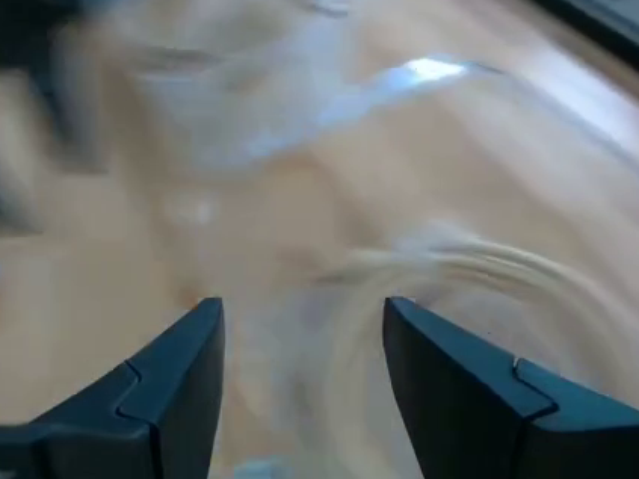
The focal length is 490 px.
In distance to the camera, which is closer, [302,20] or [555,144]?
[555,144]

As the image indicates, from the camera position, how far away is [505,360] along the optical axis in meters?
0.081

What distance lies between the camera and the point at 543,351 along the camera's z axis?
10.19 inches

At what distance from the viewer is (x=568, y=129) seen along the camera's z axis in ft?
1.135

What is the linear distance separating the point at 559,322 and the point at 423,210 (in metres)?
0.096

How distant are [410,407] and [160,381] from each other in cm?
5.3

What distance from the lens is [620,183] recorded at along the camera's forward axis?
0.319 m

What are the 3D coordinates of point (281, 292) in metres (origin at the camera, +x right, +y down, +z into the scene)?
(-0.022, 0.030, 0.280)

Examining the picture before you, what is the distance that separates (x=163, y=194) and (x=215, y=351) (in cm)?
25.9

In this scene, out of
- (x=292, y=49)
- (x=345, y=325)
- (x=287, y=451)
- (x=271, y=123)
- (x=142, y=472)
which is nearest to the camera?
(x=142, y=472)

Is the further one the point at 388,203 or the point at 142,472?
the point at 388,203

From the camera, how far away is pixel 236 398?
0.247m

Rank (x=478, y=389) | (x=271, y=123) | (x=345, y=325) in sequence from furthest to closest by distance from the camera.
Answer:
(x=271, y=123), (x=345, y=325), (x=478, y=389)

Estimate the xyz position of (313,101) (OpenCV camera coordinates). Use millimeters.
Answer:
(-5, -103, 370)

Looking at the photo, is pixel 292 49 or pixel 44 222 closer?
pixel 44 222

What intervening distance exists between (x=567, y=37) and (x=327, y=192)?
239 millimetres

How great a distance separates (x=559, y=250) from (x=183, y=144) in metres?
0.254

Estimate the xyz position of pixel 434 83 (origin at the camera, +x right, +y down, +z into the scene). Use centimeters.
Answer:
(8.4, -11.6, 37.7)

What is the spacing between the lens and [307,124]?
357mm

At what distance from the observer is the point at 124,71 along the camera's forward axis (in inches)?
16.01

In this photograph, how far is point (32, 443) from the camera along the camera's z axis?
0.033m

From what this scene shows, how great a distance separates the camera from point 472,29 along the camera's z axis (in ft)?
1.351
